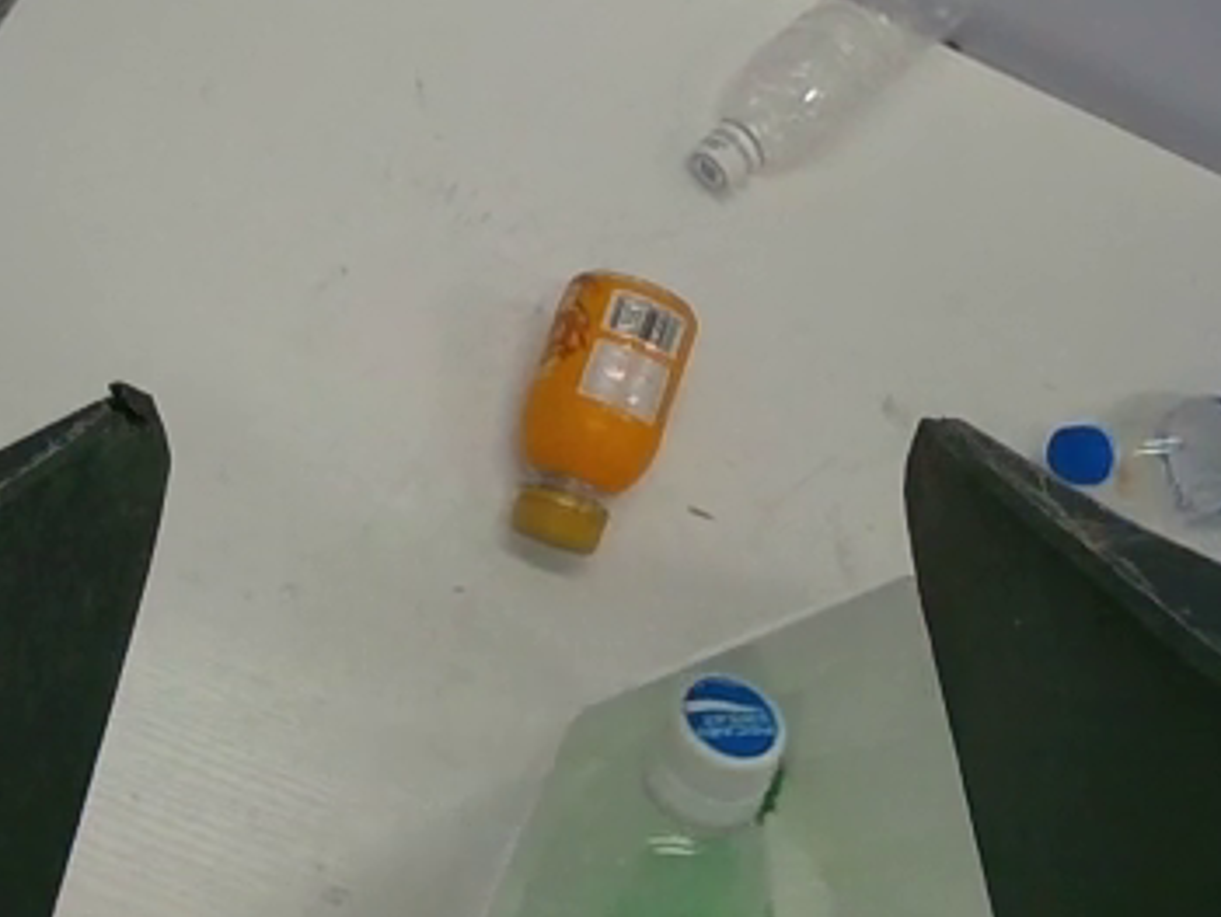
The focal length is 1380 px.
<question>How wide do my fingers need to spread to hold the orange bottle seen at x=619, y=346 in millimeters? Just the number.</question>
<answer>59</answer>
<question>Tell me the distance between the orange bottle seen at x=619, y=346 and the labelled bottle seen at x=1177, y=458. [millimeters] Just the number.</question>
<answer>331</answer>
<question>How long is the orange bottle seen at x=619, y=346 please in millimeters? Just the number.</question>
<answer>120</answer>
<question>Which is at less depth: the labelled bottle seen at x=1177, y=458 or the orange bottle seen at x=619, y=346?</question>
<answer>orange bottle</answer>
